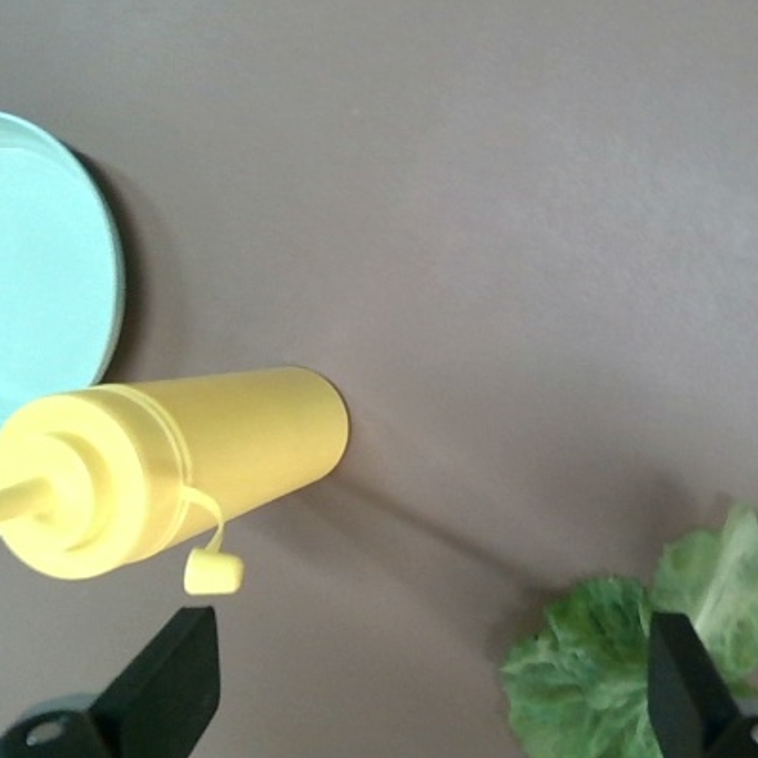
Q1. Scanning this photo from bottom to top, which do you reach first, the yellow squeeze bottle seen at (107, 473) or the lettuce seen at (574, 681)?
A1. The lettuce

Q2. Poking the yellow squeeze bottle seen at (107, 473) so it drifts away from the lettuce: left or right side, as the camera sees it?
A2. Right

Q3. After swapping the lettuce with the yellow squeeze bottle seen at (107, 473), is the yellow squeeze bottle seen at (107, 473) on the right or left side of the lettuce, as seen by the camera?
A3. Right

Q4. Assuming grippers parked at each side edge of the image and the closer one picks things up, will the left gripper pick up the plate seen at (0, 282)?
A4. Yes

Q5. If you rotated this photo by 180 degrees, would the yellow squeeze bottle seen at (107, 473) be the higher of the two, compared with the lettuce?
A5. No

